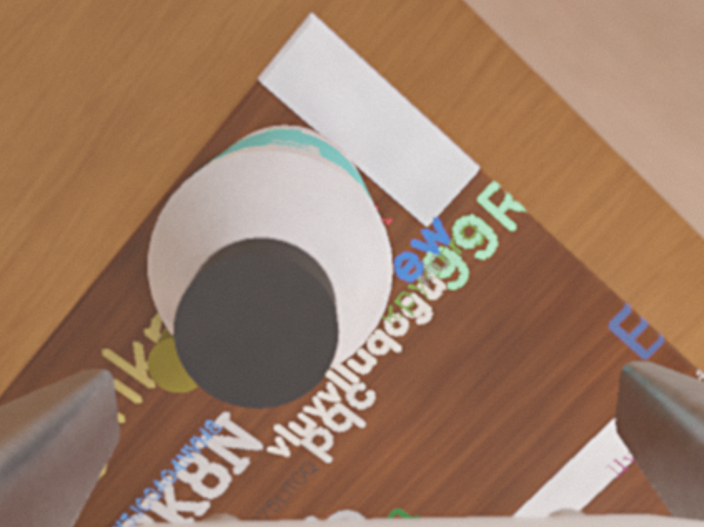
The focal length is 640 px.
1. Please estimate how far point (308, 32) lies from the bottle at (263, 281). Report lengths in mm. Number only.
137
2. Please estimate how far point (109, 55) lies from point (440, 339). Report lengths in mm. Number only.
769
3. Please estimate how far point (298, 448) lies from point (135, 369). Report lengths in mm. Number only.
73
